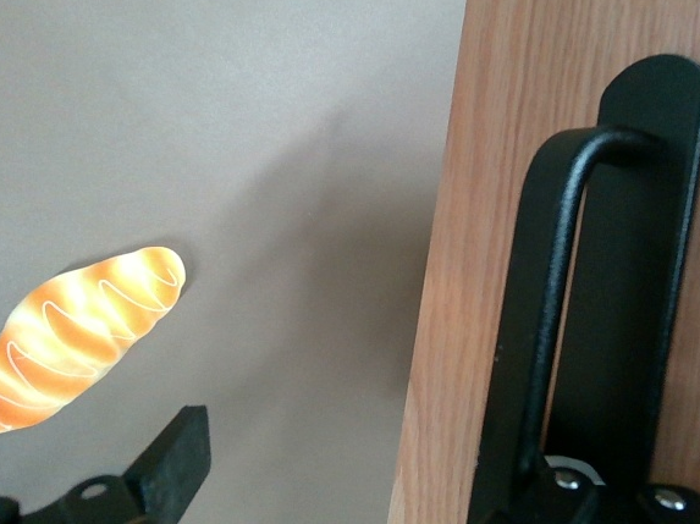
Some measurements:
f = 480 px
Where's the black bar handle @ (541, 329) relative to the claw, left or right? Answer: right
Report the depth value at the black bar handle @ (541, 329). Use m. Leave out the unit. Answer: 0.105
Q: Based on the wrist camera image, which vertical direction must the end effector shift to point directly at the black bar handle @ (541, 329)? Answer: up
